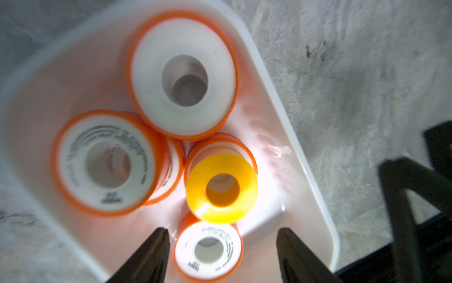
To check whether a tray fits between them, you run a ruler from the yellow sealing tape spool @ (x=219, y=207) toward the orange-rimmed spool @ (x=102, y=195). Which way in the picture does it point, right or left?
left

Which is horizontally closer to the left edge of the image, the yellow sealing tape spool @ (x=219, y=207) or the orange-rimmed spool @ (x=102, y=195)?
the orange-rimmed spool

